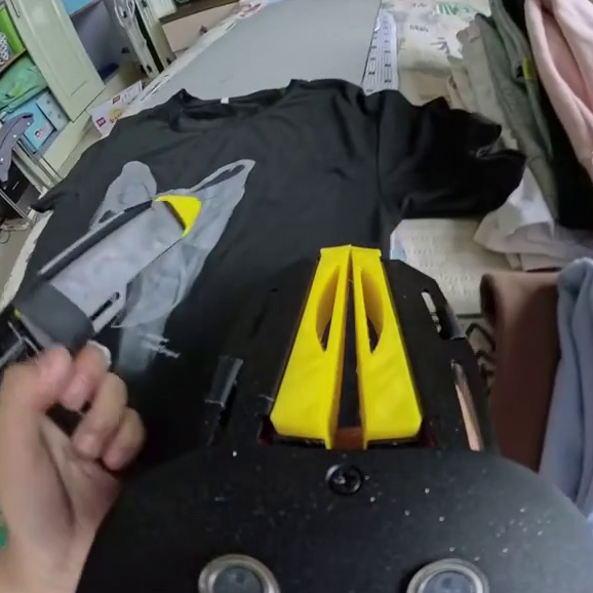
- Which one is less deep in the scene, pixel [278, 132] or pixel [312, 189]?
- Pixel [312, 189].
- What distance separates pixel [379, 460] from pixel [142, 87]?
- 87.2 inches.
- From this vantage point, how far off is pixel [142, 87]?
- 56.5 inches.
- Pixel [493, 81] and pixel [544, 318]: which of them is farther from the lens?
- Pixel [493, 81].
